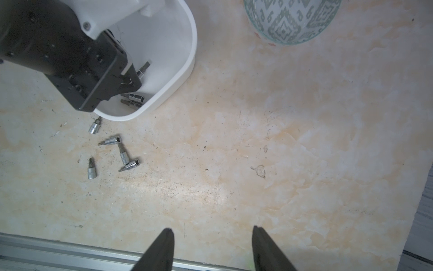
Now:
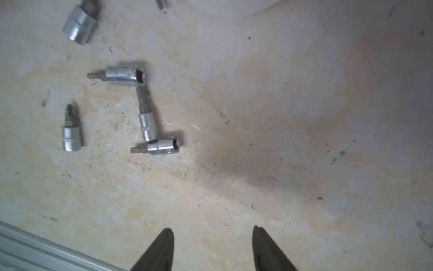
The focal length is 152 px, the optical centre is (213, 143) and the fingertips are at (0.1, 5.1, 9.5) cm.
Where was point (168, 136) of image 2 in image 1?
[133, 159]
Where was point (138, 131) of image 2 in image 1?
[121, 161]
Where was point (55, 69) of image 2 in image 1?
[84, 145]
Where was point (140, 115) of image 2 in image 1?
[120, 154]
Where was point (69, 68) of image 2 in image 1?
[90, 143]
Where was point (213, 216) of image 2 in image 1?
[164, 195]
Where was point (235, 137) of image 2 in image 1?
[162, 152]
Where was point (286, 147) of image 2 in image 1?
[183, 151]
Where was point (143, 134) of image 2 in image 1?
[123, 162]
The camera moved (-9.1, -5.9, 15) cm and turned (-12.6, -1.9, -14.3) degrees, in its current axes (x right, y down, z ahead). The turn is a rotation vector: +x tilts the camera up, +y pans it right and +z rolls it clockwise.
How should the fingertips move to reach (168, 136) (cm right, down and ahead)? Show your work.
In image 1: (133, 159)
Lens distortion: small
With the camera's turn undone = (133, 159) rotated by (12.6, 1.9, 14.3) degrees = (141, 106)
Shift in y = 106 - 136 = -30 px
Pixels from centre = 106 - 143 = -37 px
Depth = (focal length * move down - pixels from centre * move ahead) / shift = (152 * (-5.9) - (-37) * 15) / (-30) = (-896.8 - (-555)) / (-30) = -341.8 / (-30) = 11.4 cm
Right of the camera = (x - centre x) * depth / focal length = (168 - 213) * 11.4 / 152 = -3.4 cm
Down from the camera = (y - centre y) * depth / focal length = (136 - 143) * 11.4 / 152 = -0.5 cm
Offset = (right, down, depth) - fingertips = (-3.4, -0.5, 11.4) - (0.1, 5.1, 9.5) = (-3.5, -5.6, 1.9) cm
Between the fingers? no
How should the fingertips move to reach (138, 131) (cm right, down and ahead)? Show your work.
In image 1: (121, 161)
Lens distortion: small, but non-square pixels can throw off triangulation
Estimated depth ≈ 11.6 cm
Right of the camera = (x - centre x) * depth / focal length = (138 - 213) * 11.6 / 152 = -5.7 cm
Down from the camera = (y - centre y) * depth / focal length = (131 - 143) * 11.6 / 152 = -0.9 cm
Offset = (right, down, depth) - fingertips = (-5.7, -0.9, 11.6) - (0.1, 5.1, 9.5) = (-5.8, -6.0, 2.1) cm
Between the fingers? no
